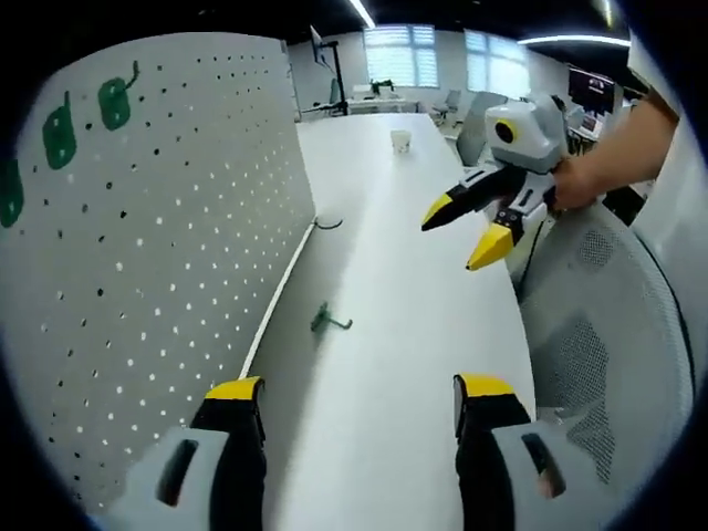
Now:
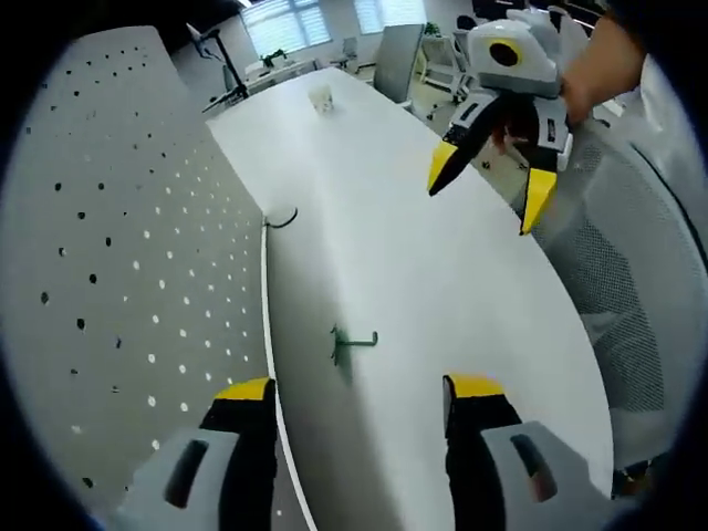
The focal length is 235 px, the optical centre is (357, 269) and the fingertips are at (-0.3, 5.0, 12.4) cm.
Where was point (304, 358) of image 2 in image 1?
[293, 319]
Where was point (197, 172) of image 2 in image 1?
[272, 169]
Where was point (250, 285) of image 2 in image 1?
[276, 266]
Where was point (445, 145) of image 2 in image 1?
[445, 196]
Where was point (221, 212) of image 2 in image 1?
[278, 206]
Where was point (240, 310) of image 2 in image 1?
[259, 278]
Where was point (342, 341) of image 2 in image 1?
[326, 317]
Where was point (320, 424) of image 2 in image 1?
[276, 371]
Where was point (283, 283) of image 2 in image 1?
[305, 269]
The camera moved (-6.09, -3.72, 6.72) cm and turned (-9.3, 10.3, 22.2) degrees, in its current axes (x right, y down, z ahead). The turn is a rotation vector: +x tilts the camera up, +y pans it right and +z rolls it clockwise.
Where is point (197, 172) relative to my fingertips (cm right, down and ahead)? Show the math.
Same point in image 1: (272, 169)
Lens distortion: too large to triangulate
Depth by eye ≈ 18.4 cm
Right of the camera ≈ -16.4 cm
Down from the camera ≈ -10.0 cm
Offset = (right, down, depth) − fingertips = (-16.4, -10.0, 18.4) − (-0.3, 5.0, 12.4) = (-16.1, -15.0, 6.0) cm
Is that point where the fingertips would close? no
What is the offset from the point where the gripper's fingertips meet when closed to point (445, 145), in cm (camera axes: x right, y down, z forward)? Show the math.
Same point in image 1: (445, 196)
Lens distortion: too large to triangulate
Depth by eye ≈ 16.7 cm
Right of the camera ≈ 7.4 cm
Down from the camera ≈ -10.4 cm
Offset = (right, down, depth) − fingertips = (7.4, -10.4, 16.7) − (-0.3, 5.0, 12.4) = (7.7, -15.4, 4.3) cm
Is that point where the fingertips would close? no
